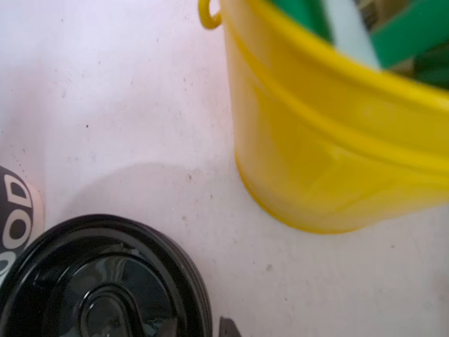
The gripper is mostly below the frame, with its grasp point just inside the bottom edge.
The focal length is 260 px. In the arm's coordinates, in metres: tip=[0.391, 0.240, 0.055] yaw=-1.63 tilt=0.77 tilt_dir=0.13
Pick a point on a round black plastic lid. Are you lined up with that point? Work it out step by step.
Round black plastic lid: pixel (91, 291)
Where the gripper would land if it went straight down: (198, 333)
Error right in the image ≈ -0.054 m
Error up in the image ≈ 0.012 m
Image right, in the arm's axes = (cos(yaw), sin(yaw)) = (cos(-1.63), sin(-1.63)) = (-0.059, -0.998)
Image up, in the arm's axes = (-sin(yaw), cos(yaw)) = (0.998, -0.059)
Move = error right × image right + error up × image up = -0.054 × (-0.059, -0.998) + 0.012 × (0.998, -0.059) = (0.015, 0.053) m
New position = tip + move = (0.391, 0.240) + (0.015, 0.053) = (0.406, 0.293) m
Length of the move = √(0.015² + 0.053²) = 0.055 m
Lined up (within 0.02 m)? 0.055 ≥ 0.02, so no
